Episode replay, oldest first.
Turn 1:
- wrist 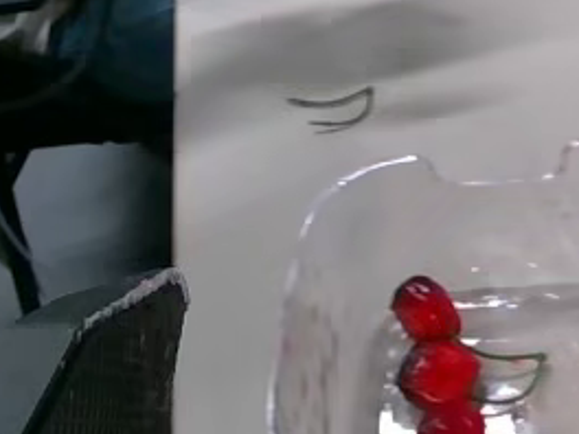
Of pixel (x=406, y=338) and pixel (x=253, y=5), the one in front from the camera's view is pixel (x=406, y=338).
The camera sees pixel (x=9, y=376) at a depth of 7.2 cm.
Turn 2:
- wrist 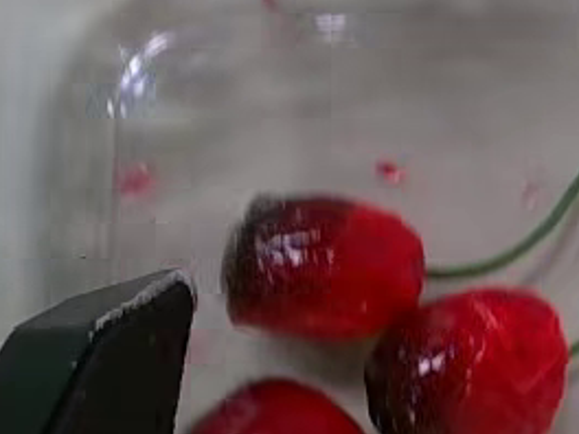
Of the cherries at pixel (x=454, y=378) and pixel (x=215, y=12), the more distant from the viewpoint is pixel (x=215, y=12).
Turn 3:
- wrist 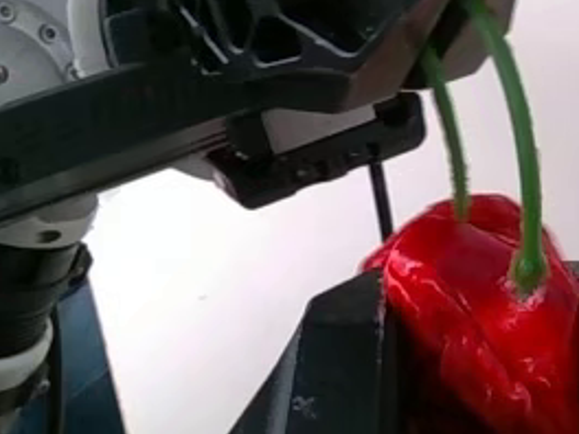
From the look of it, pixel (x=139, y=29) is 14.4 cm from the camera.
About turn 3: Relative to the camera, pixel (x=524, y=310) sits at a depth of 7.7 cm.
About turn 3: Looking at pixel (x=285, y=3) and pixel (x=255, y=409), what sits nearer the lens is pixel (x=255, y=409).
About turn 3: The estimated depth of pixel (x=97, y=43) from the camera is 16.3 cm.
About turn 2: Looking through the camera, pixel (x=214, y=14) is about 15.8 cm away.
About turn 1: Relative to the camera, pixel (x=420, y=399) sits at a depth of 33.1 cm.
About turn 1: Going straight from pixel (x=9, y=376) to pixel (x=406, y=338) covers 30.8 cm.
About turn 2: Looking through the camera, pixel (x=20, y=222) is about 15.5 cm away.
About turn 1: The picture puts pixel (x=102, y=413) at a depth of 7.7 cm.
